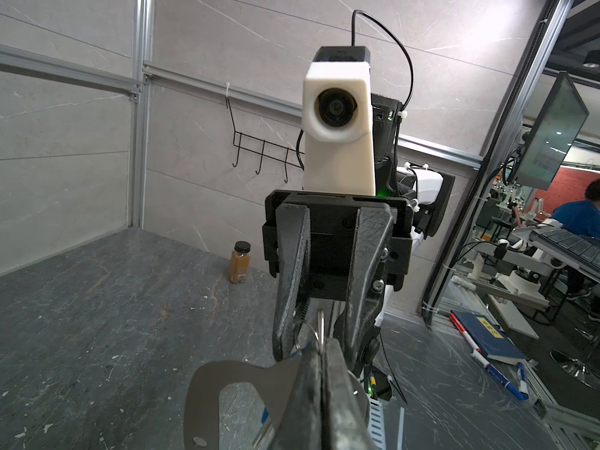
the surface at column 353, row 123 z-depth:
0.128 m
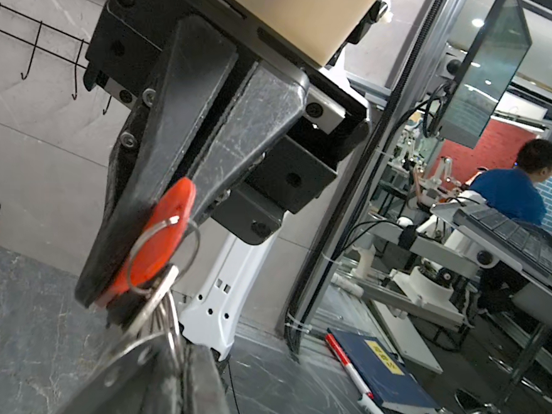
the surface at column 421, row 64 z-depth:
0.747 m
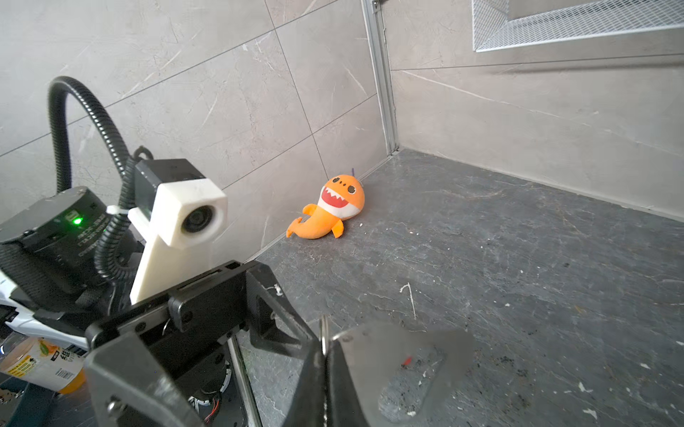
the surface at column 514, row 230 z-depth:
0.470 m
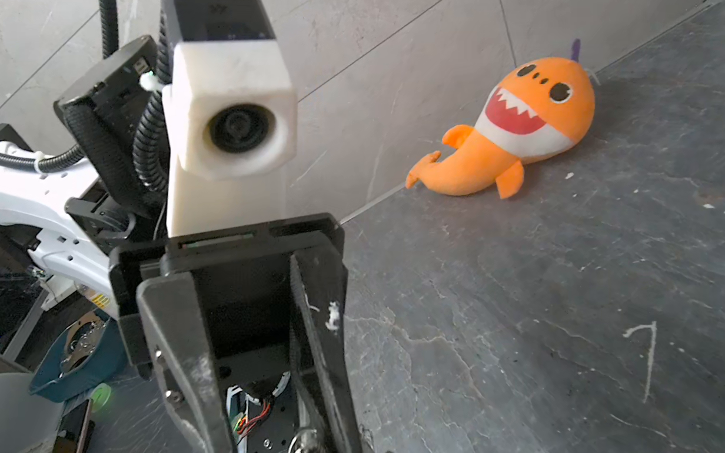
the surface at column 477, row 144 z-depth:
0.541 m
